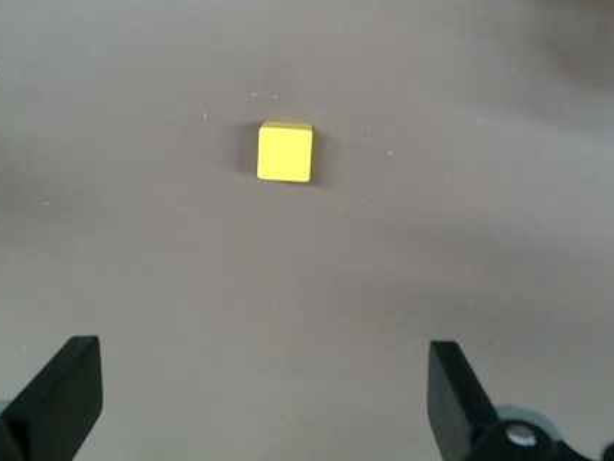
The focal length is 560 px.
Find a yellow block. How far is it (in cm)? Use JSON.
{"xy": [285, 142], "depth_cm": 52.6}
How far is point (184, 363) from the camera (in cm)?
61.9
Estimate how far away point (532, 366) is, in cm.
61.5
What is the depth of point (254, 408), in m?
0.628
